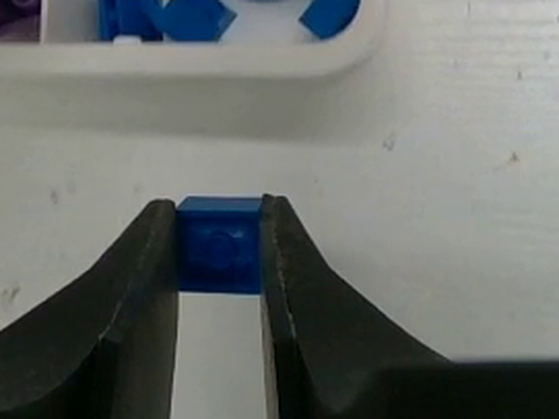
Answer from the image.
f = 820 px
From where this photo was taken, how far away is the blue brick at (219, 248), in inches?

5.5 in.

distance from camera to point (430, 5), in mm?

Point (430, 5) sits about 217 mm away.

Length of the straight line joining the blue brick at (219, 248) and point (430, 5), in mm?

About 110 mm, straight-line.

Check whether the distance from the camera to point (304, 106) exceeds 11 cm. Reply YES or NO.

YES

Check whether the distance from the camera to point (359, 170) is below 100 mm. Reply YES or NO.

NO

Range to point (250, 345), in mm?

Depth: 237 mm.

